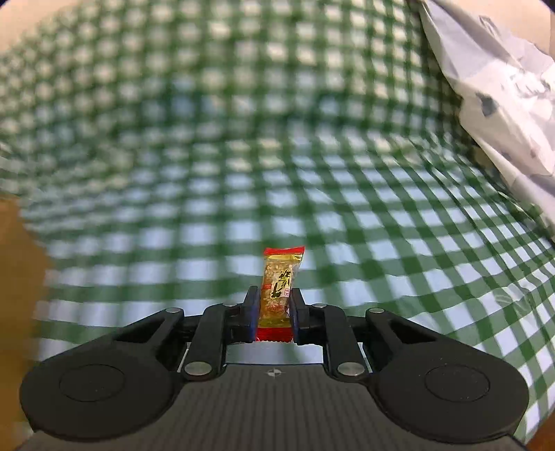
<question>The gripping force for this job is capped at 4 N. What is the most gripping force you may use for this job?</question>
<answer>4 N</answer>
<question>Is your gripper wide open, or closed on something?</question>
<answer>Closed on something</answer>
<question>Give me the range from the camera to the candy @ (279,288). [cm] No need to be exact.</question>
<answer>roughly 14 centimetres</answer>
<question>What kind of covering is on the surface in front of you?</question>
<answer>A checkered cloth</answer>
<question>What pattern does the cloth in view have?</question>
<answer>It has a green and white checked pattern.</answer>
